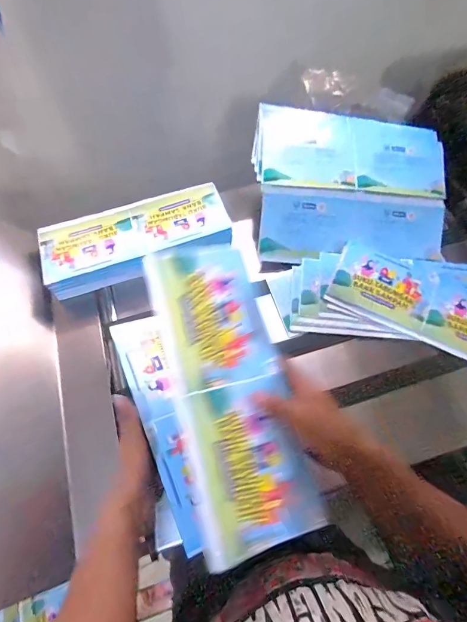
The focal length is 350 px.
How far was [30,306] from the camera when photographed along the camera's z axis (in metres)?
0.564

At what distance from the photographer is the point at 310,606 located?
0.306m

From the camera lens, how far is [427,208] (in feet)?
1.978

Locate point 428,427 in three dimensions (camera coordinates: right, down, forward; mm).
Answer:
(321, 192, 577)

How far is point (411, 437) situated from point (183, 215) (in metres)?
0.536

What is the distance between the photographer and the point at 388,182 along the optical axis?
23.31 inches

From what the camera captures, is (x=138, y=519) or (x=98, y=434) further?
(x=98, y=434)

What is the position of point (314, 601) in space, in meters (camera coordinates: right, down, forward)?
(0.073, 0.263, 0.311)

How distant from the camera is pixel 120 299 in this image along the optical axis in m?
0.592

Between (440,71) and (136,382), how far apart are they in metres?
0.809

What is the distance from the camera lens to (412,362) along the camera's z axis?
0.571 meters

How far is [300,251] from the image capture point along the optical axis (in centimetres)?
60.4

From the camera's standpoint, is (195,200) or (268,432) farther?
(195,200)

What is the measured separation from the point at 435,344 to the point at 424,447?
0.589ft

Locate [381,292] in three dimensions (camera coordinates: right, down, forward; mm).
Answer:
(239, -30, 570)

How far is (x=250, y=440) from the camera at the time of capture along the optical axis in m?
0.351

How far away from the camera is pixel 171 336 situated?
14.17 inches

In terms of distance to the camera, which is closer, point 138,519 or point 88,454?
point 138,519

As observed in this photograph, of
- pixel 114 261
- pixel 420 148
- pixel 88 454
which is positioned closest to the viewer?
pixel 88 454

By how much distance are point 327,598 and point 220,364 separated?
23.4 centimetres

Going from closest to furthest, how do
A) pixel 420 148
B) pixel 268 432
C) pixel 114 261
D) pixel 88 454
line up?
pixel 268 432 → pixel 88 454 → pixel 114 261 → pixel 420 148

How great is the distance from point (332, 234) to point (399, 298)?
151 mm
